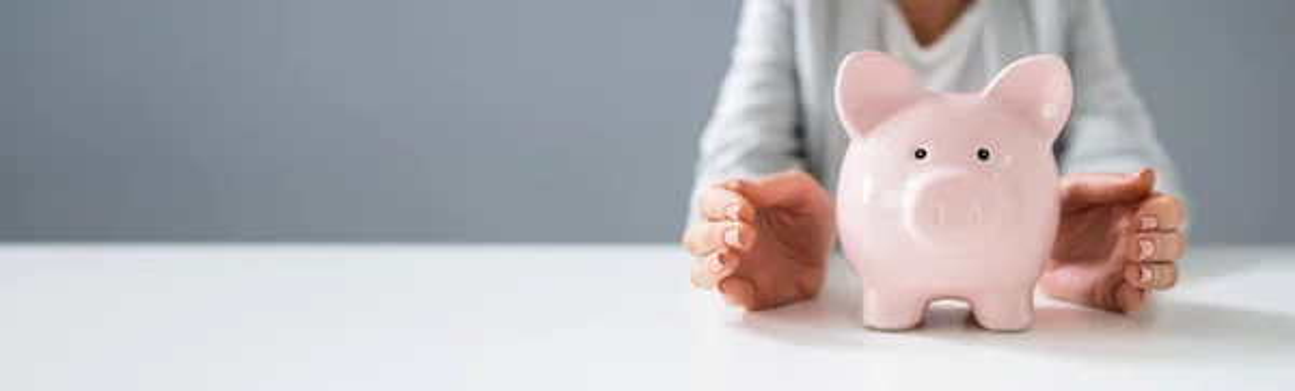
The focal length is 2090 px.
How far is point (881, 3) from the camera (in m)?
1.675
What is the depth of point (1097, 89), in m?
1.691
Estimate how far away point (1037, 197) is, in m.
1.214
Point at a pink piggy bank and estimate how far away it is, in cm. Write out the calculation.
Position in the image: (950, 189)
Edge pixels: (916, 325), (957, 93)
Apparent size = √((957 − 916)² + (325 − 93)²) = 236 px
Actual size ≈ 13.7 cm
Distance = focal length × actual size ÷ apparent size = 2090 × 13.7 ÷ 236 = 121.3 cm
